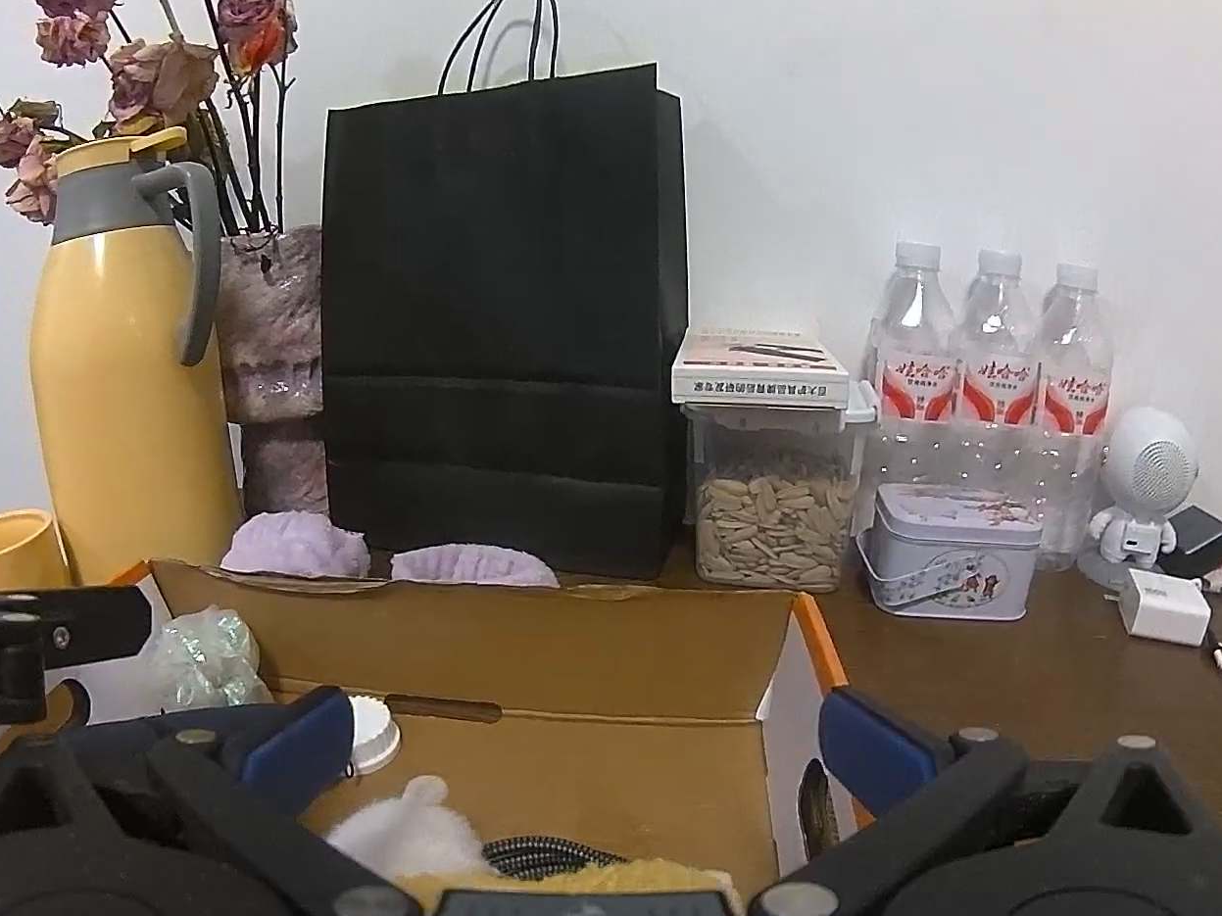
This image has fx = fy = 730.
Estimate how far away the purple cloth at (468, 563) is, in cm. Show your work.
True size ≈ 8.6 cm
Edges: (392, 560), (548, 567)
Size in pixels = √((548 - 392)² + (567 - 560)²) = 156 px
Depth = focal length × true size / size in pixels = 730 × 8.6 / 156 = 40.2 cm
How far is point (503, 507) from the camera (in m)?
0.487
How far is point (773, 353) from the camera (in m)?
0.421
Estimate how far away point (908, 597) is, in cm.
40.5
